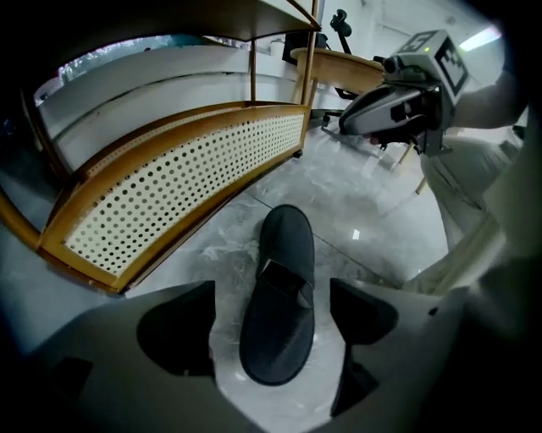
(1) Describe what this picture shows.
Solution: A gripper's view of a dark slip-on shoe on a shiny pale floor, beside a rack with a perforated cream panel, with another handheld gripper device at the upper right.
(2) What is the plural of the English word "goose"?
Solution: Geese
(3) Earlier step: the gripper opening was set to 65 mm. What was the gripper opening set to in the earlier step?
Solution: 65 mm
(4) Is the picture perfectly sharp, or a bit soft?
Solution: A bit soft
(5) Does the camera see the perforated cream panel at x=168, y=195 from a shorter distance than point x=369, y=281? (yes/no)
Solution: yes
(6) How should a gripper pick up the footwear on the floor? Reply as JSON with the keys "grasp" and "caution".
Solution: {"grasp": "pinch the upper near the opening, from above", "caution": "close gently so the soft material is not crushed"}
